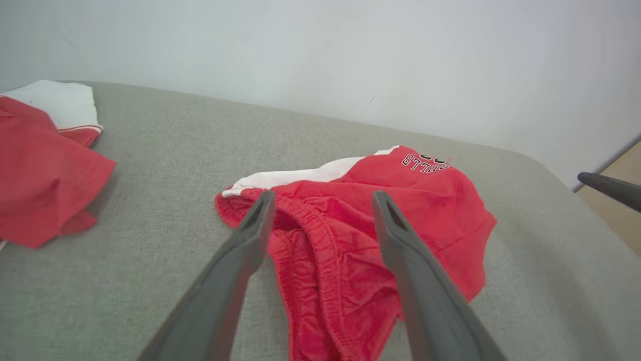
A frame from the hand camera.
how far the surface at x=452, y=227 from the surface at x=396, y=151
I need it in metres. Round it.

0.14 m

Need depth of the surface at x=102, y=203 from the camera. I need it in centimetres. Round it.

20 cm

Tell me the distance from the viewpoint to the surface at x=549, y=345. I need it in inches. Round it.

9 in

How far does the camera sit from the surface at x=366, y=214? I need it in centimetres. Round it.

20 cm

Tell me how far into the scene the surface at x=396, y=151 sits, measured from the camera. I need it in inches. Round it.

13 in

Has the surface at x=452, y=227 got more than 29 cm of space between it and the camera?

no

